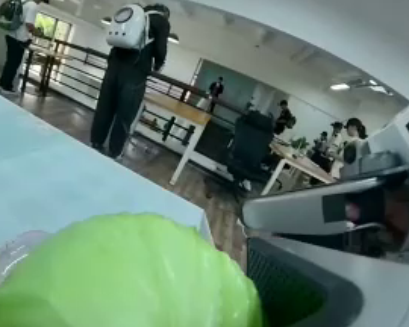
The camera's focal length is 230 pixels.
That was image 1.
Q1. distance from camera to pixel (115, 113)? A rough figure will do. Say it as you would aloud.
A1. Two hundred twelve centimetres

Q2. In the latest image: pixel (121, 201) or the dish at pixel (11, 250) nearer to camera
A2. The dish at pixel (11, 250)

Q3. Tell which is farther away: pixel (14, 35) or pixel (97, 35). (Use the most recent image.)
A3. Pixel (97, 35)

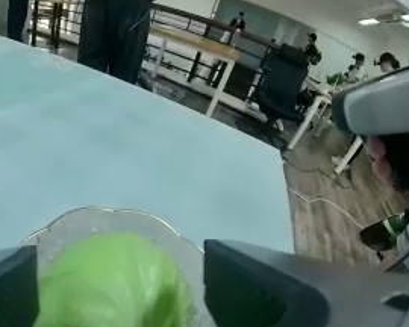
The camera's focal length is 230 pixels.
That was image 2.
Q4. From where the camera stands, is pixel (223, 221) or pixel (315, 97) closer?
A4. Pixel (223, 221)

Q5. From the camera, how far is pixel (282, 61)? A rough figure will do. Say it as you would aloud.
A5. Two hundred sixty-one centimetres

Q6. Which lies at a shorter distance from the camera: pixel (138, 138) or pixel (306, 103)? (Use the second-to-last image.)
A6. Pixel (138, 138)

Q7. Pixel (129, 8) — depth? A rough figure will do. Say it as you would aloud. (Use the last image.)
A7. Ninety-five centimetres

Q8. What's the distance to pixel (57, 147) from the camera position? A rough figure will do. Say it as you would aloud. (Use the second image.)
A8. Twenty-five centimetres

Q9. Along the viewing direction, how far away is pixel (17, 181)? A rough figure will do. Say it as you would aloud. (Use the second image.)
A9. Nineteen centimetres

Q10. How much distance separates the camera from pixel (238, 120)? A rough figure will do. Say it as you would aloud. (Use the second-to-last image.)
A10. Three hundred centimetres

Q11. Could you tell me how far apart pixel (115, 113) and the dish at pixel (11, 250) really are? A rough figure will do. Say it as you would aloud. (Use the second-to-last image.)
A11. Two hundred nine centimetres

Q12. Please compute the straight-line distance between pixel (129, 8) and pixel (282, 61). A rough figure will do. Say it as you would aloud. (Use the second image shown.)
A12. Two hundred twelve centimetres

